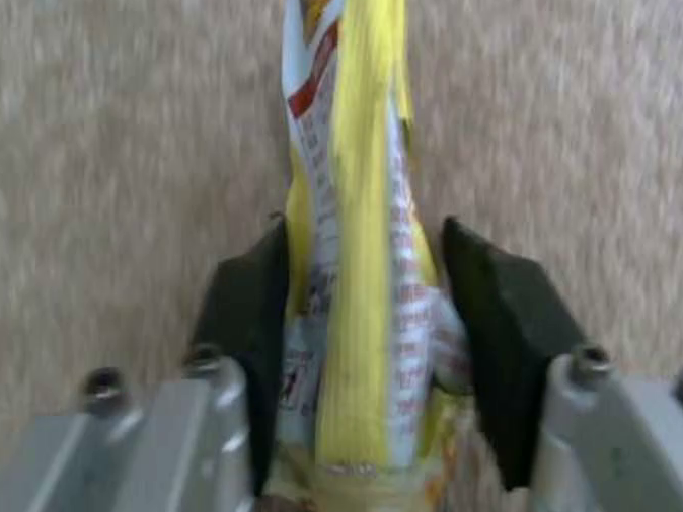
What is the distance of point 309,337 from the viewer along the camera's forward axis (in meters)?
0.104

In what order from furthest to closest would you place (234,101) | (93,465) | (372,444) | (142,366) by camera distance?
(234,101)
(142,366)
(372,444)
(93,465)

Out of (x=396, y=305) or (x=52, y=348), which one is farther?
(x=52, y=348)

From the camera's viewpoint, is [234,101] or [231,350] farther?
[234,101]

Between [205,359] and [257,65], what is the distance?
92mm

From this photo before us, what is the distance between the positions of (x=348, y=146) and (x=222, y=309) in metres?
0.034

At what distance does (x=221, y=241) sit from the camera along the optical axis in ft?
0.424

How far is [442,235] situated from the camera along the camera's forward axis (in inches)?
5.20

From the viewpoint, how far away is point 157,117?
5.62 inches

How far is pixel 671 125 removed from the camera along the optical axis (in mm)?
151

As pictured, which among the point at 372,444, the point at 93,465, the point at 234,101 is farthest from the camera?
the point at 234,101

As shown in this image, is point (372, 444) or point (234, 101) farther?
point (234, 101)

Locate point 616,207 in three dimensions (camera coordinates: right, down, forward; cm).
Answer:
(7.7, -1.0, 13.9)

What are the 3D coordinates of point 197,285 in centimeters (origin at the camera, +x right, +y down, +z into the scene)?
(-3.7, 0.6, 12.4)

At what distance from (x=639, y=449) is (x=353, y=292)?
0.049m

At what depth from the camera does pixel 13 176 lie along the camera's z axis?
0.133 meters

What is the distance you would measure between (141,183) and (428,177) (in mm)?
80

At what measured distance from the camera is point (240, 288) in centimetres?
9.4

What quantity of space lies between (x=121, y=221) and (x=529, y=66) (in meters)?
0.128

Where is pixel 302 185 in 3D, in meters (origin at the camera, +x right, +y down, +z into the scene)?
(-0.009, -0.012, 0.113)

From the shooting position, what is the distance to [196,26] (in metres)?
0.156

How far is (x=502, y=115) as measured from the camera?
0.150m

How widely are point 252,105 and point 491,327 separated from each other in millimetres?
87
